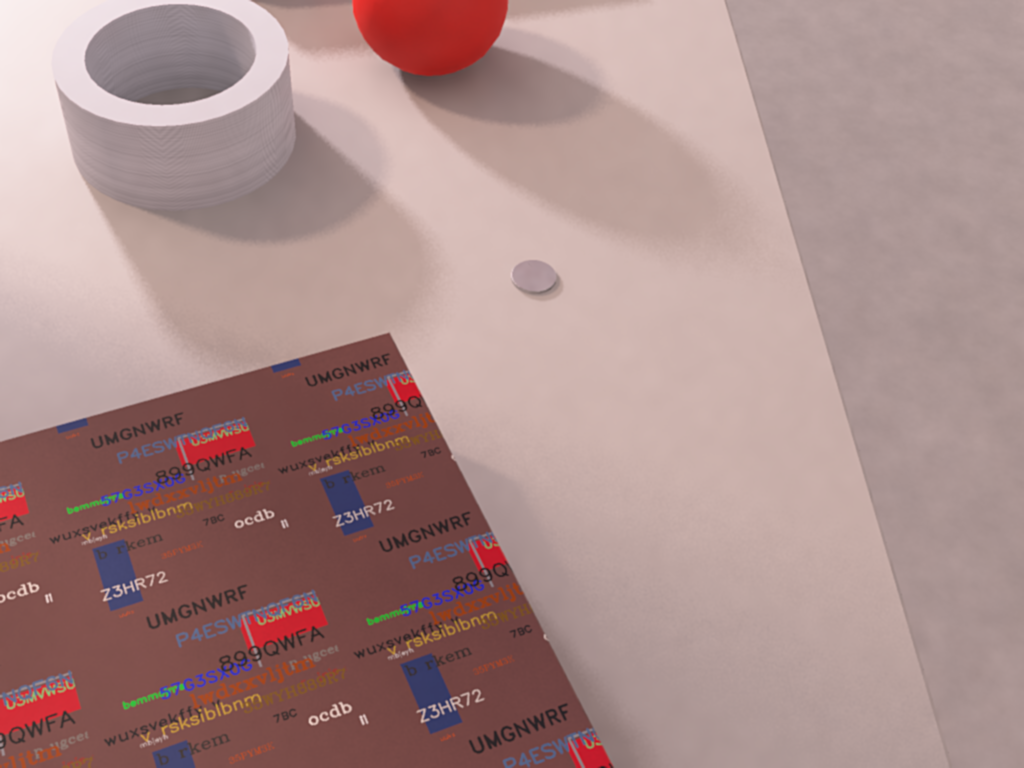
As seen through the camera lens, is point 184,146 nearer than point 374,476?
No

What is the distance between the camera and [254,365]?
579 millimetres

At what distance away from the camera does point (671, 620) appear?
508 mm

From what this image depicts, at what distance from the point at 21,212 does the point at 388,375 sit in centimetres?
22.7

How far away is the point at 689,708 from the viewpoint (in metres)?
0.485

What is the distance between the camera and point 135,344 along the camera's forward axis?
1.914ft

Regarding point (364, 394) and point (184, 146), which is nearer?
point (364, 394)

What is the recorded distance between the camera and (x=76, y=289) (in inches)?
23.73

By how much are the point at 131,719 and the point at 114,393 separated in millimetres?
185

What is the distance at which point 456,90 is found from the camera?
705 mm

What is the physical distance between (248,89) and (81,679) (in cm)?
29.5

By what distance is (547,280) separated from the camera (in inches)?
24.26

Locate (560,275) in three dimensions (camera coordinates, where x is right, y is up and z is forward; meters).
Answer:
(0.021, 0.048, 0.622)

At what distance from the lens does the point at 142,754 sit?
40.7 centimetres

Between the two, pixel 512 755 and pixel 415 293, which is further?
pixel 415 293

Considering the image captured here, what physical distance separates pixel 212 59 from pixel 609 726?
0.383 m

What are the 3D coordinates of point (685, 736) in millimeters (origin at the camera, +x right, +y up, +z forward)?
(59, -119, 478)

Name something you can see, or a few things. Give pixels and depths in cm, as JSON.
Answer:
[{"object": "coin", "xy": [533, 277], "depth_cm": 61.7}]
